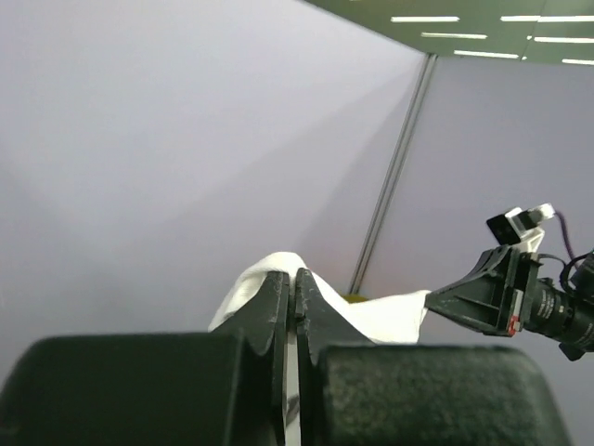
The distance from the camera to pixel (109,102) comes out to 66.1 cm.
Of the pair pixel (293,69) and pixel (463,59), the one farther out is pixel (463,59).
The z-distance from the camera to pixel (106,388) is 3.0 cm.
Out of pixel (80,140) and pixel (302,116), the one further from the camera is pixel (302,116).
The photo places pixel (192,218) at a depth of 84.7 cm.
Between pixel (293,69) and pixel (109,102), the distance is 40.1 cm.
